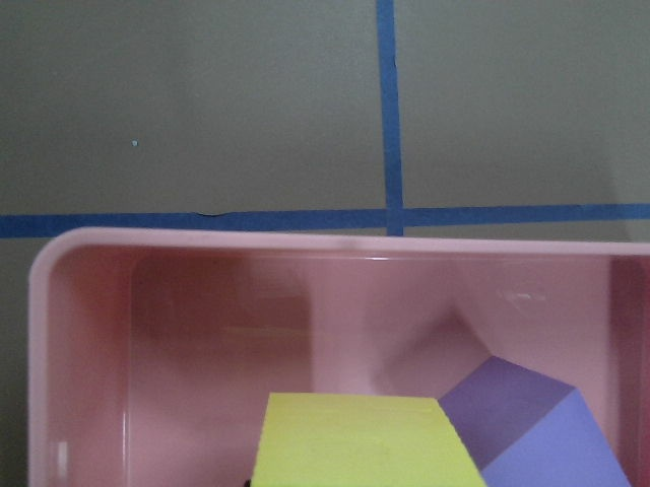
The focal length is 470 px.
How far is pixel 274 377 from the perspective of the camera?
0.235 meters

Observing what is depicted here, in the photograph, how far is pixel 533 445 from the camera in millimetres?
203

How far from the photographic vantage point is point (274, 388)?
0.773ft

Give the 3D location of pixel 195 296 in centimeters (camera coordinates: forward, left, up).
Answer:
(22.4, 6.2, -2.4)

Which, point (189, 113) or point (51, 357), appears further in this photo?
point (189, 113)

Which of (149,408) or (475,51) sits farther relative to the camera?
(475,51)

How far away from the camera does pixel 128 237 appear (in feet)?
0.407

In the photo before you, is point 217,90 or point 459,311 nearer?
point 217,90

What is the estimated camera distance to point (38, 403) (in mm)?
120

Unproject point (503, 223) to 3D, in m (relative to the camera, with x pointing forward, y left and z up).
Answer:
(0.269, -0.102, 0.012)

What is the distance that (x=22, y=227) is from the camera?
0.681 ft

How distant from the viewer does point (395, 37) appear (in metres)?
0.249

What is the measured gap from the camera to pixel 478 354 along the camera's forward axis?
265mm

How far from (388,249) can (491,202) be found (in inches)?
5.66

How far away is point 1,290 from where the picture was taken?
206 mm

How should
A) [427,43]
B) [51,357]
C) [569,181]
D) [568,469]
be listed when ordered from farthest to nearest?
[569,181]
[427,43]
[568,469]
[51,357]

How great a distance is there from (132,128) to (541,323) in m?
0.244

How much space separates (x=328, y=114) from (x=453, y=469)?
174 millimetres

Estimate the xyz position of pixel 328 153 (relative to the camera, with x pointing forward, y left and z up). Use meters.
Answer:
(0.241, -0.002, 0.047)

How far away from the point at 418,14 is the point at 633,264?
19.9 centimetres

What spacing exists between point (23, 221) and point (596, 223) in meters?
0.307

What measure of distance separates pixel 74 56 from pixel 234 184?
0.294ft

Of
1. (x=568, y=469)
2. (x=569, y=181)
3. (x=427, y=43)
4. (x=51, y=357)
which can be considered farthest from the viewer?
(x=569, y=181)
